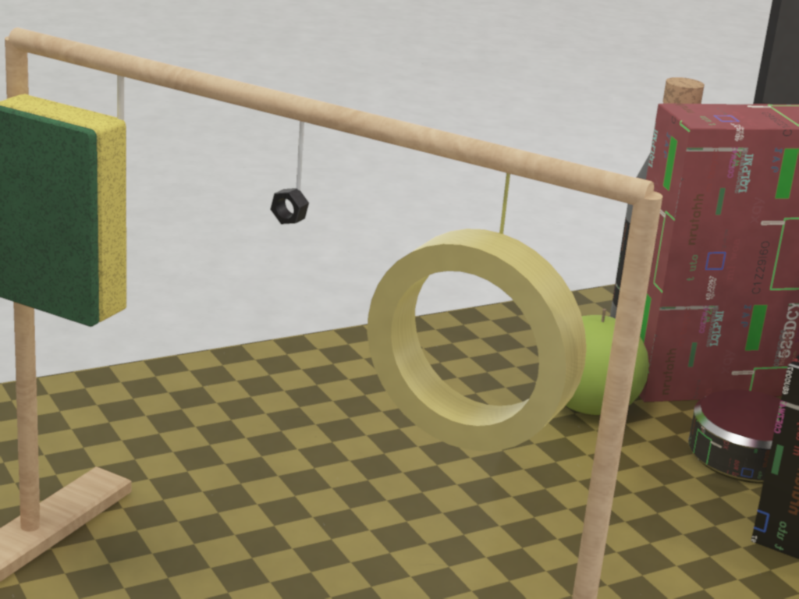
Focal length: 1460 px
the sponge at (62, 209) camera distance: 75.8 cm
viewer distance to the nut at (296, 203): 70.9 cm
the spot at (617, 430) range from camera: 66.8 cm
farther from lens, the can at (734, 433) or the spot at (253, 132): the spot at (253, 132)
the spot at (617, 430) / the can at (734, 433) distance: 39.1 cm
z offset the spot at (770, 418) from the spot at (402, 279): 38.3 cm
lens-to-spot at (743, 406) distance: 107.1 cm
